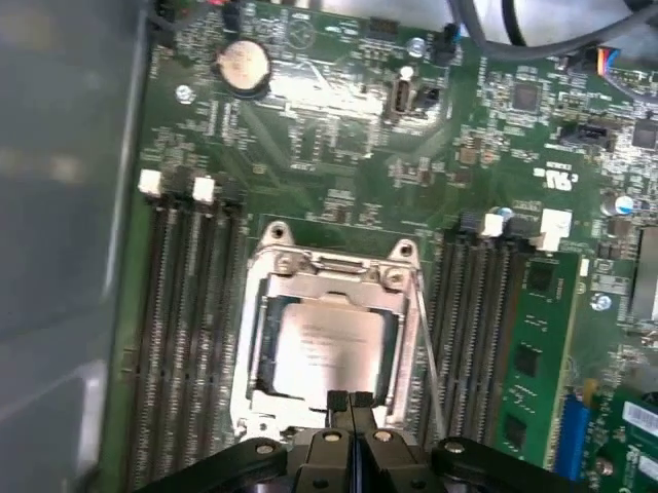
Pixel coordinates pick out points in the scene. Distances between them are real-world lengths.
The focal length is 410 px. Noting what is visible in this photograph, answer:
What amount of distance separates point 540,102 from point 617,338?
11.3cm

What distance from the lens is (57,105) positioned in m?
0.12

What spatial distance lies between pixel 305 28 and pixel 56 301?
0.14 metres

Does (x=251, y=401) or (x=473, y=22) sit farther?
(x=251, y=401)

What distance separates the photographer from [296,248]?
17.2 centimetres

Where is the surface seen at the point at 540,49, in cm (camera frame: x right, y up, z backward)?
(9.0, 8.5, -17.0)

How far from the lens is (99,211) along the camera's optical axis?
0.15m

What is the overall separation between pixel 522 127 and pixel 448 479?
14.7 cm

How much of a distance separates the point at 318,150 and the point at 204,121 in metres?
0.05

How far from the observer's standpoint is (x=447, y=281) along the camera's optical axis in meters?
0.18

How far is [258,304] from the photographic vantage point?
17.4cm

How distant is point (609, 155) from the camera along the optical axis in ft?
0.60

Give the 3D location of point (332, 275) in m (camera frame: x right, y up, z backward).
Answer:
(0.002, -0.010, -0.171)

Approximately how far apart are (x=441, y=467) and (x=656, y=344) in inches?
5.68

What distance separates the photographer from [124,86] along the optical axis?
157mm

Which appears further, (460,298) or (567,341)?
(460,298)

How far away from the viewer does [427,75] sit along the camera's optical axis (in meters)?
0.18

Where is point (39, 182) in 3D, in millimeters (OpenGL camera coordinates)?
(-82, 20, -115)

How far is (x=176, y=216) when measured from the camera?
0.17 m

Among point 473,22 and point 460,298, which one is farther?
point 460,298

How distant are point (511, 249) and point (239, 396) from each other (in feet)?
0.43
